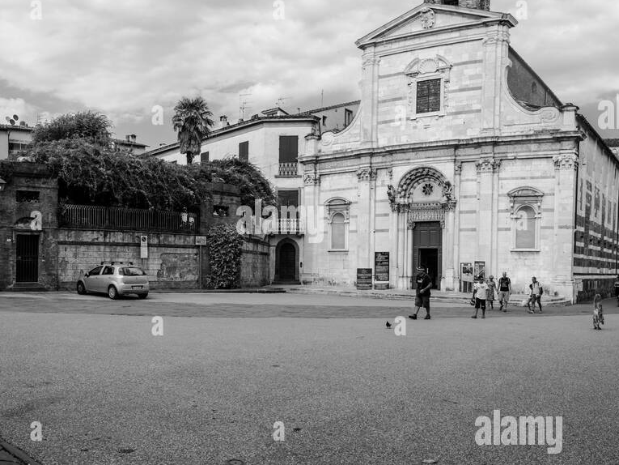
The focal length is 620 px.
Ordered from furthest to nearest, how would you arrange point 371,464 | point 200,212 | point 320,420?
point 200,212, point 320,420, point 371,464

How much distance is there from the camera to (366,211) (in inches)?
1356

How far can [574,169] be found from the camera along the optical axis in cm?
2926

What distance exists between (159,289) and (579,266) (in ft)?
67.4

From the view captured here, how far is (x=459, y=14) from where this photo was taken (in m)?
32.1

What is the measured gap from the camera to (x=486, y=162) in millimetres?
31073

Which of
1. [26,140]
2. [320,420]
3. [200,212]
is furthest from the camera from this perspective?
[26,140]

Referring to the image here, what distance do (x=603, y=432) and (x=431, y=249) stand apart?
90.3ft

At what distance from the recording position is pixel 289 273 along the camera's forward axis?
41058 millimetres

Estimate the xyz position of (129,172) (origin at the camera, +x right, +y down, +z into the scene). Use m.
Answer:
(-8.24, -2.75, 28.08)

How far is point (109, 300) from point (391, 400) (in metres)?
17.0

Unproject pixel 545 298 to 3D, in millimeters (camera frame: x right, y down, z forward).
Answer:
(10656, 3005, 28414)

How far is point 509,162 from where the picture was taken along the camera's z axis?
3089 centimetres

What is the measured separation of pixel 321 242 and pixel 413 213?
19.2 ft

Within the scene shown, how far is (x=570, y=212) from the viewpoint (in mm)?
29293

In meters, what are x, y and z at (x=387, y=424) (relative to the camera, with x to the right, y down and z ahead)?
(0.72, 1.79, 5.73)

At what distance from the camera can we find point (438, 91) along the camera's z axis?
32803mm

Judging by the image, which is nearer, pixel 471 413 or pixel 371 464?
pixel 371 464

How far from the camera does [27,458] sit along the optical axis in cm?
444

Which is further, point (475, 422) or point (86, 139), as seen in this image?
point (86, 139)

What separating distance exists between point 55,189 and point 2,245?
3.12m

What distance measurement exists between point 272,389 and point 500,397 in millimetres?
2619

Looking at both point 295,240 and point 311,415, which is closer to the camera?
point 311,415
